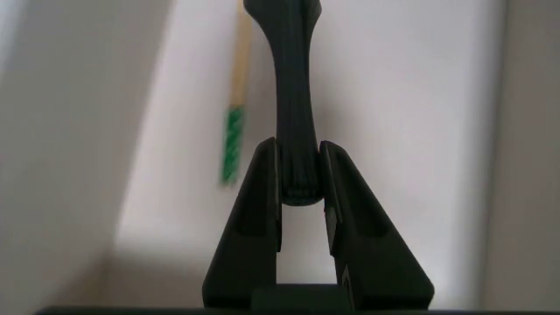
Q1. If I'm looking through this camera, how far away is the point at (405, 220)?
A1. around 23.6 cm

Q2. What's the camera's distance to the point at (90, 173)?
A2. around 23.3 cm

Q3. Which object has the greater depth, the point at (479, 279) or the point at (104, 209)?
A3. the point at (104, 209)

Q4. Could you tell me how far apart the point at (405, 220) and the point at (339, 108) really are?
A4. around 10.9 cm

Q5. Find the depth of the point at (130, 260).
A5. around 26.2 cm

